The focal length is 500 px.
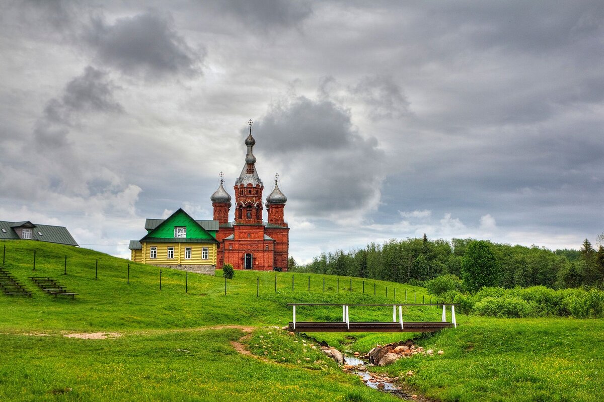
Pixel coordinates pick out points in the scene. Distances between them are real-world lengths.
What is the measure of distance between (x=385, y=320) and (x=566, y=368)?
19.1 meters

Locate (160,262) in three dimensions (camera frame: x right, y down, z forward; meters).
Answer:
(-18.20, 7.95, 64.31)

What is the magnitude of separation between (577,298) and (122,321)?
33.2 metres

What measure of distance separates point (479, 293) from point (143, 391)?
143 ft

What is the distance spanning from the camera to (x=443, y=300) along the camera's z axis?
163 ft

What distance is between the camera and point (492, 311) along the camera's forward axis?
123 ft

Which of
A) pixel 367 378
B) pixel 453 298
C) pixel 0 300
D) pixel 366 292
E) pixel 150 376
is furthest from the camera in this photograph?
pixel 366 292

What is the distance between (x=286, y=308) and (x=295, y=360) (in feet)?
59.4

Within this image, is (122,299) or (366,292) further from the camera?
(366,292)

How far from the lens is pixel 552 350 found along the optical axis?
70.7ft

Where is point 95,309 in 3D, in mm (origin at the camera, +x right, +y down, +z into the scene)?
(-13350, 7009, 32438)

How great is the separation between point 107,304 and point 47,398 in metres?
23.8

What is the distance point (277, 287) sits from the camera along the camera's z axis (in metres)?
54.7

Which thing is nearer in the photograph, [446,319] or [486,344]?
[486,344]

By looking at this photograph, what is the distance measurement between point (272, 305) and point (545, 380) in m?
24.3

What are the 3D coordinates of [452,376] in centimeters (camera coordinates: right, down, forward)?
(605, 705, 2016)

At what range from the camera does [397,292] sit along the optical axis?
74.3 meters

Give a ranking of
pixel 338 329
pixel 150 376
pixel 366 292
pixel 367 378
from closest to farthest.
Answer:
pixel 150 376, pixel 367 378, pixel 338 329, pixel 366 292

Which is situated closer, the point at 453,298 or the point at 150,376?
the point at 150,376

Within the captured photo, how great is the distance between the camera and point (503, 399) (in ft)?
54.6

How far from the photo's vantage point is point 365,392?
1644cm

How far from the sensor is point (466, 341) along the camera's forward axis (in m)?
25.2

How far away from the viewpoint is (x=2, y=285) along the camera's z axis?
36.3 meters
